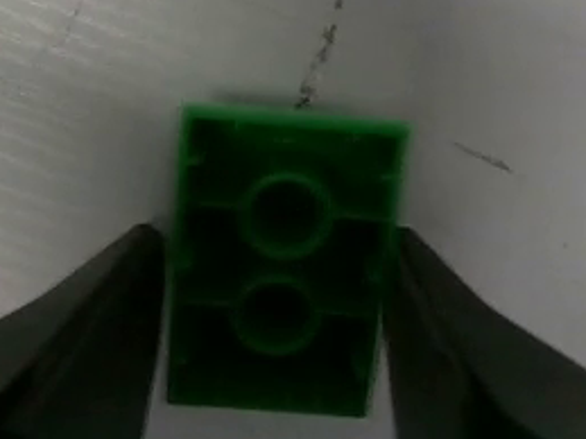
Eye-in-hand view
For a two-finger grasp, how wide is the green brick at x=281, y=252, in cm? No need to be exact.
3 cm.

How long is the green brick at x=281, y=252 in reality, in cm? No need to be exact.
5 cm.

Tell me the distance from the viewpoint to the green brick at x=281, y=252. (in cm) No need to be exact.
13 cm.

